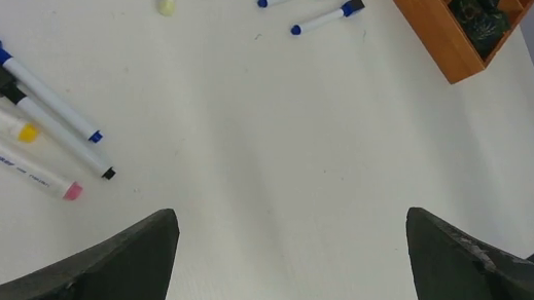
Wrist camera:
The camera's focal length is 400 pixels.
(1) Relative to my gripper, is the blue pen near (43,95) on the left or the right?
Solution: Left.
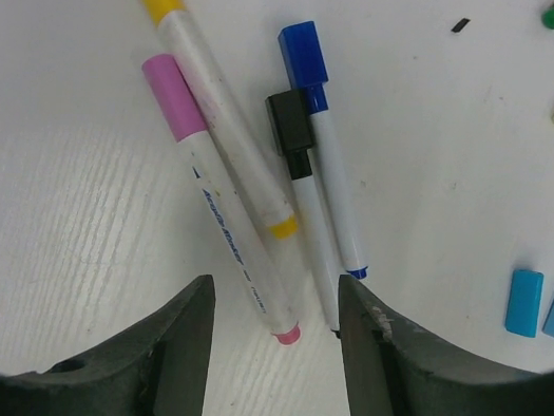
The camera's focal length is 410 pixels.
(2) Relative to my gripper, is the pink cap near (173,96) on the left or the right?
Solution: Left.
